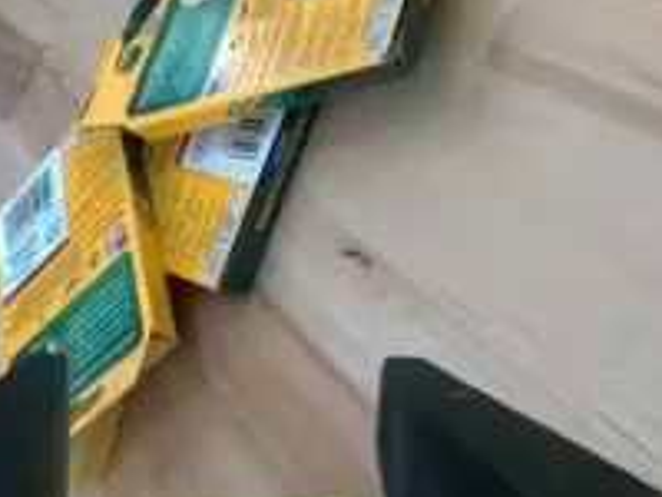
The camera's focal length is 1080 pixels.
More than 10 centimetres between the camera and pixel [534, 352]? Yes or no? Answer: yes
